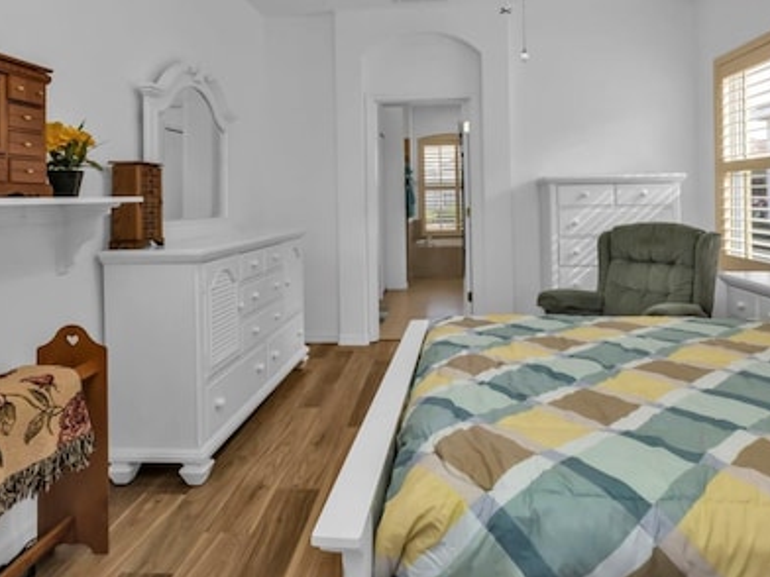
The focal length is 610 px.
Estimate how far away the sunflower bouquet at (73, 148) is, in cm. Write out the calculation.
Edge pixels: (46, 144), (97, 144)
True size ≈ 18.1 cm
Apparent size = 97 - 46 = 51 px
Depth = focal length × true size / apparent size = 610 × 18.1 / 51 = 216.5 cm
